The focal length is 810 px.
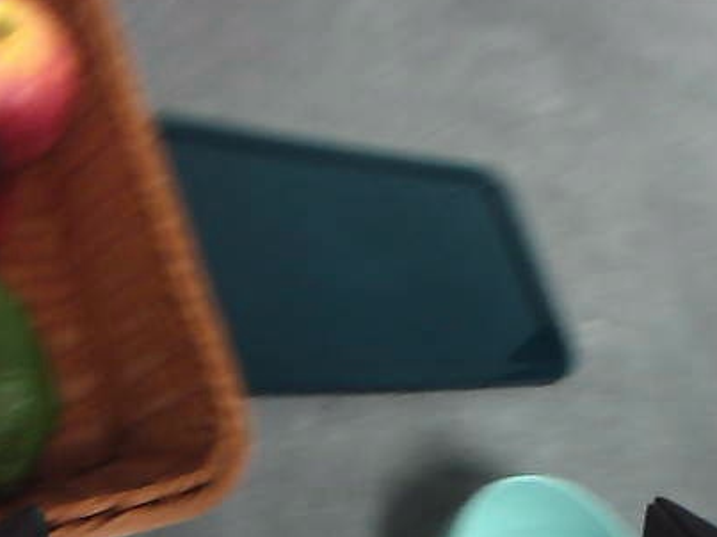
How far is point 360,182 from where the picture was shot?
0.489m

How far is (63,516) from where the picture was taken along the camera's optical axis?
255 mm

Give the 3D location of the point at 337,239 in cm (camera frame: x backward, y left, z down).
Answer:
(-45.6, 1.2, -1.6)

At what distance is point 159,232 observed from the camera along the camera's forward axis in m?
0.331

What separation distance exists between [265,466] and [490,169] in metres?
0.290

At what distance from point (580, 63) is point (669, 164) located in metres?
0.115

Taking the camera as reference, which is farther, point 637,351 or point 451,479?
point 637,351

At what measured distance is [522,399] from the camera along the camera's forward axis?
18.57 inches

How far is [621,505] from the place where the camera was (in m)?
0.467

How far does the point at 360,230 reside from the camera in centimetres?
46.9

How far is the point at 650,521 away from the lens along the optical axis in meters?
0.118

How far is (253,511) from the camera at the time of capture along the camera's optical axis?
0.352 meters

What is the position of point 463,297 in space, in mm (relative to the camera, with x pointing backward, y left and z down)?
(-484, -63, 18)

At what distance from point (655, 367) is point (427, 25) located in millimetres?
299

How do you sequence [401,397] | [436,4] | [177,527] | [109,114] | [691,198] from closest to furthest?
1. [177,527]
2. [109,114]
3. [401,397]
4. [436,4]
5. [691,198]

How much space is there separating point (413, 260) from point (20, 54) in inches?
9.42

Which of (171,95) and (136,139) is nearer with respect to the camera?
(136,139)

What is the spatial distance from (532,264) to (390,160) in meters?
0.116

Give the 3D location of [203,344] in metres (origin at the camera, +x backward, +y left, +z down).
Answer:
(-0.312, 0.060, 0.029)

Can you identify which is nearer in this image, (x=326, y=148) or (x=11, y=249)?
(x=11, y=249)

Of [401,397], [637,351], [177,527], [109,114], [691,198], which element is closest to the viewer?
[177,527]

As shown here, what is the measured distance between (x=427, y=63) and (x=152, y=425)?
372 mm

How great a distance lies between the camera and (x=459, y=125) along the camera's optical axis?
57.7cm
